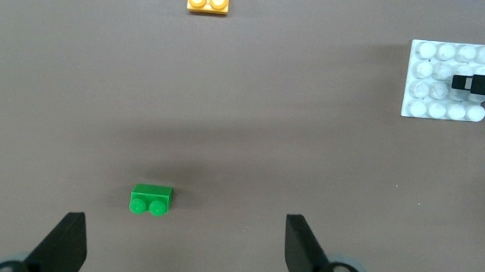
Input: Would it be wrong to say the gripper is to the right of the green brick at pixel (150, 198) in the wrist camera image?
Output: No
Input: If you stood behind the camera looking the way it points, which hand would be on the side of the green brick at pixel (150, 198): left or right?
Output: Left
